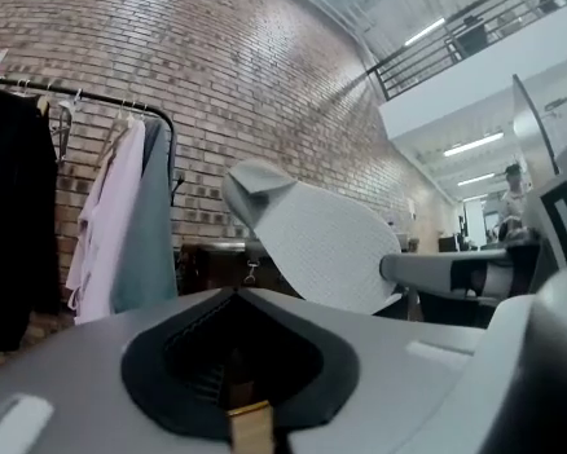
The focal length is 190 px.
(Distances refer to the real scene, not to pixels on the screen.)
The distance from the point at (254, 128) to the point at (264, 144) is 11.5 centimeters.
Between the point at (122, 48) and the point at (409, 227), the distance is 369.7 centimeters.
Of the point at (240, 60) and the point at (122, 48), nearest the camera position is the point at (122, 48).
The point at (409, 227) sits 285.3 centimeters from the camera.
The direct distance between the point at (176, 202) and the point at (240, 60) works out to 114.1 centimeters.
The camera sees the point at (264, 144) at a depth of 111.3 centimeters.
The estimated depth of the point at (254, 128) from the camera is 107.3 centimeters.
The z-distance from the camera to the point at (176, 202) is 75.1 centimeters.
